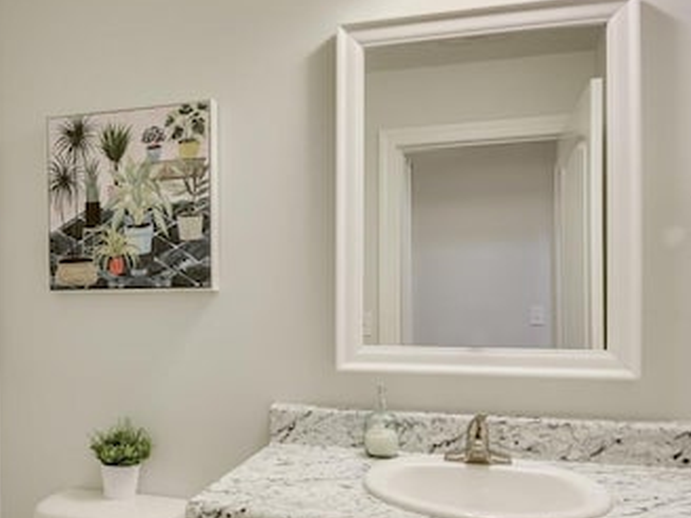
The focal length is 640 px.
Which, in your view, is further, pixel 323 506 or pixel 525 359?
pixel 525 359

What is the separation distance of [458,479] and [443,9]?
1118 millimetres

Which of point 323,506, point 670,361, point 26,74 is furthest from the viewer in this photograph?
point 26,74

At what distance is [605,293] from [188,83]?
1.19 meters

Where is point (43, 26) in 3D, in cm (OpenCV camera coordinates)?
(-91, -70, 183)

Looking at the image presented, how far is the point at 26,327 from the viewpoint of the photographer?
5.88 ft

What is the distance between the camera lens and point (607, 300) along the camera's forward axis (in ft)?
5.12

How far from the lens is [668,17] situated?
62.5 inches

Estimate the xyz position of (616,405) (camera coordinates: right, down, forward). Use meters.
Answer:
(0.61, 0.34, 1.56)

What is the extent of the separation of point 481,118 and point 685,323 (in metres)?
0.65

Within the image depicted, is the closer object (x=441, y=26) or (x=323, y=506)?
(x=323, y=506)

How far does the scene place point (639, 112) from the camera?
1.55 metres

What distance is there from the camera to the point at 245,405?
1686mm

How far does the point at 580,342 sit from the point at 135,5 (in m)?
1.49

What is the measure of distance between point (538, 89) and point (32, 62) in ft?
4.67

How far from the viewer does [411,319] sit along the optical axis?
163 centimetres

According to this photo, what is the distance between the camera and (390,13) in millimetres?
1670

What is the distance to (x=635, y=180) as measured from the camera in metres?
1.54

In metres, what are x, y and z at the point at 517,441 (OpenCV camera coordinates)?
(0.39, 0.43, 1.54)

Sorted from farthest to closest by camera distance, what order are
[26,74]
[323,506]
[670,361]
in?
[26,74] > [670,361] > [323,506]

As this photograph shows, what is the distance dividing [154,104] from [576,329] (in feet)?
4.09

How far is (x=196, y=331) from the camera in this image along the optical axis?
67.6 inches

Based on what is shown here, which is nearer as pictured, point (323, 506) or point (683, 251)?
point (323, 506)
